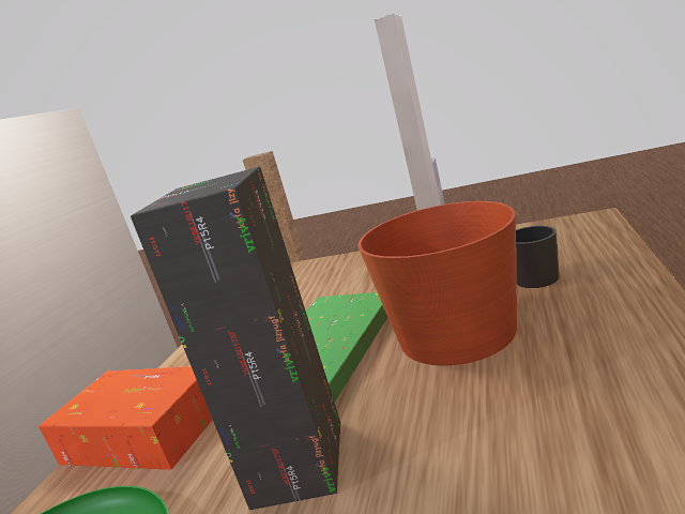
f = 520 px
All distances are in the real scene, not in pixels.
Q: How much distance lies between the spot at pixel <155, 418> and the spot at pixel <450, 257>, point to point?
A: 30 centimetres
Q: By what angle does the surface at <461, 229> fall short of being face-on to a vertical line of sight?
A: 82°
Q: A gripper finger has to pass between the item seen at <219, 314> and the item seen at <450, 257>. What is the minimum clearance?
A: 9 centimetres
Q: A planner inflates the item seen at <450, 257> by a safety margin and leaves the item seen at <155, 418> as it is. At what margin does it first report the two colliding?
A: 19 centimetres
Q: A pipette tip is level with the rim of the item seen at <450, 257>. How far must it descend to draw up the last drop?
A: 12 centimetres
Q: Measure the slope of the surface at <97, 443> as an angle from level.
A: 90°
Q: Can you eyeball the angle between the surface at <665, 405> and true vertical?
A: 90°
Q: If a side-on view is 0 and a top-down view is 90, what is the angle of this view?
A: 18°
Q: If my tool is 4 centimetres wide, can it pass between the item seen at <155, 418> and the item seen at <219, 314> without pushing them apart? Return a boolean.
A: true
